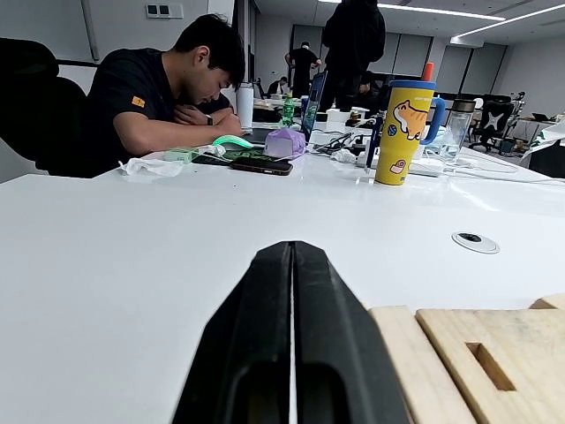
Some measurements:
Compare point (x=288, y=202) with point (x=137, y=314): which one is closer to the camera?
point (x=137, y=314)
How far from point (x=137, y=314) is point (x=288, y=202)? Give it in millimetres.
299
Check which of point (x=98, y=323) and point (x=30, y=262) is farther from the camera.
point (x=30, y=262)
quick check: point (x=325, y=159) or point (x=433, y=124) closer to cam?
point (x=433, y=124)
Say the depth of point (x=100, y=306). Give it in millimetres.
222
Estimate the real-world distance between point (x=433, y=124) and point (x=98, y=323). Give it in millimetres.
686
